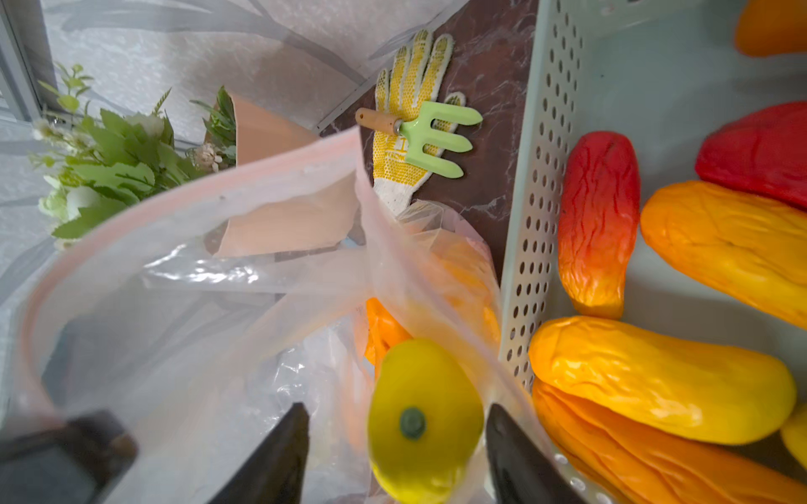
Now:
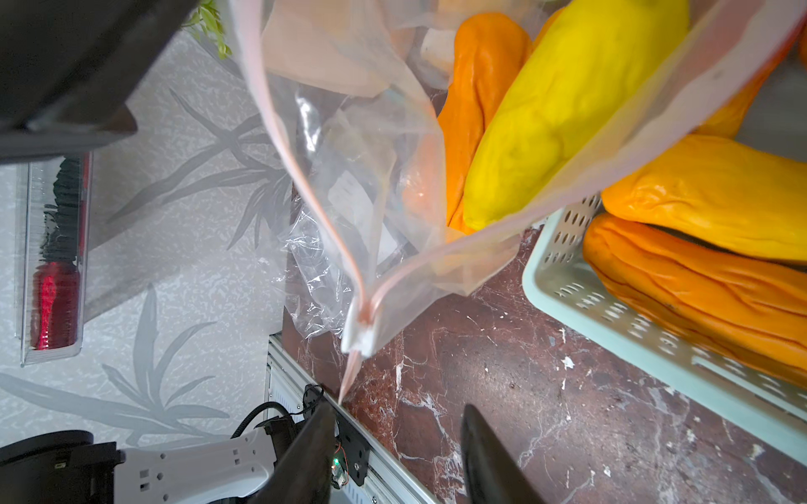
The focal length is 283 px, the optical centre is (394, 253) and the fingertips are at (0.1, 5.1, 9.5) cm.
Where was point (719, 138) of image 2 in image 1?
[605, 323]
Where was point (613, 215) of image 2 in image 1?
[547, 383]
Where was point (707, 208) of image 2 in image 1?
[617, 394]
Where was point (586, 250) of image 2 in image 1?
[538, 414]
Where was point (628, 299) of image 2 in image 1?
[583, 473]
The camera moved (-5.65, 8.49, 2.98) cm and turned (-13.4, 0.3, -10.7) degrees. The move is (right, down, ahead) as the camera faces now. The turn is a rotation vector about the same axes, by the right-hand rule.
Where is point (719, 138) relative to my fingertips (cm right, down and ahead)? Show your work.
In image 1: (605, 323)
Lens distortion: small, but non-square pixels can throw off triangulation
Depth ≈ 16.3 cm
Right of the camera ≈ 18.8 cm
Down from the camera ≈ -6.2 cm
From the fingertips = (right, down, depth) − fingertips = (18.8, -6.2, 16.3) − (0.1, 5.1, 9.5) = (18.7, -11.3, 6.8) cm
Between the fingers? no
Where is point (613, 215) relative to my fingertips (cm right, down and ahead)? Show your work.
In image 1: (547, 383)
Lens distortion: small, but non-square pixels can throw off triangulation
Depth ≈ 21.0 cm
Right of the camera ≈ 16.3 cm
Down from the camera ≈ -2.6 cm
From the fingertips = (right, down, depth) − fingertips = (16.3, -2.6, 21.0) − (0.1, 5.1, 9.5) = (16.2, -7.7, 11.5) cm
Between the fingers? no
